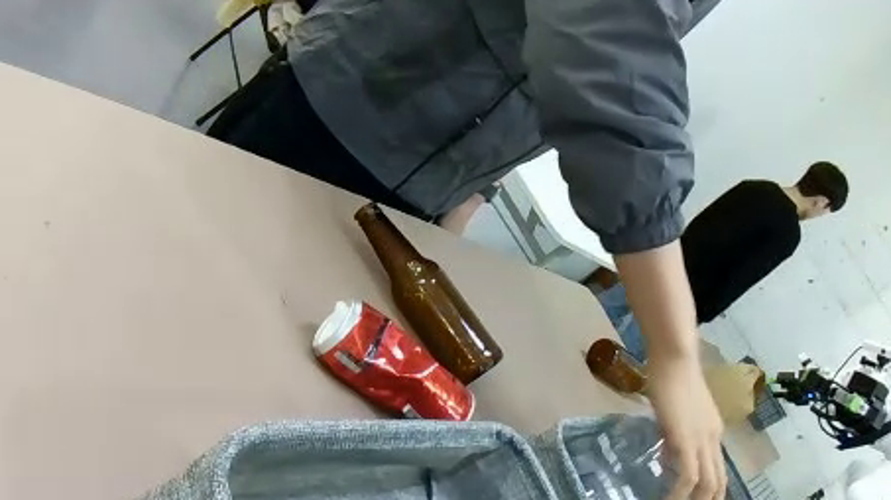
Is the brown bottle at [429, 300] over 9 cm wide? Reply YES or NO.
NO
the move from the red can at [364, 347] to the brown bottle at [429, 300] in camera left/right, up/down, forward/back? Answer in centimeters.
Right 4.2 cm, then up 4.3 cm, then forward 12.7 cm
